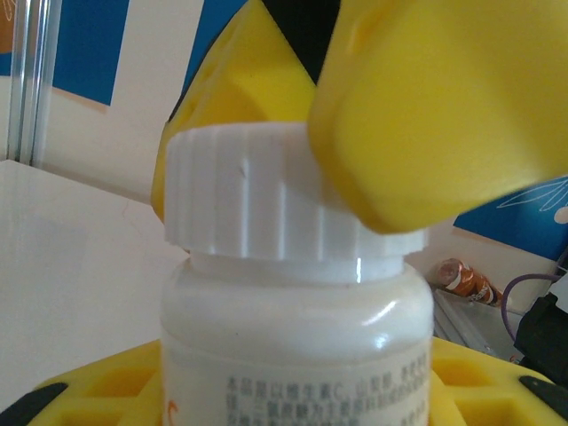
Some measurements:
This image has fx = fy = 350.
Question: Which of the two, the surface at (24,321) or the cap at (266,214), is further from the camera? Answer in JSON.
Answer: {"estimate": "surface at (24,321)"}

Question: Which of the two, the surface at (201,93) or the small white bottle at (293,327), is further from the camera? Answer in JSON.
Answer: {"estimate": "surface at (201,93)"}

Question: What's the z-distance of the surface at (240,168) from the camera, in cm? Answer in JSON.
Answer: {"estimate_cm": 5.6}

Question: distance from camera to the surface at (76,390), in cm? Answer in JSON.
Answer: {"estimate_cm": 6.9}

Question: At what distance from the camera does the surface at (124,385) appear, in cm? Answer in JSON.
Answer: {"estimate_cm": 7.5}

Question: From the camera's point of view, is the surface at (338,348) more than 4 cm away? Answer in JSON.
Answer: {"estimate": true}

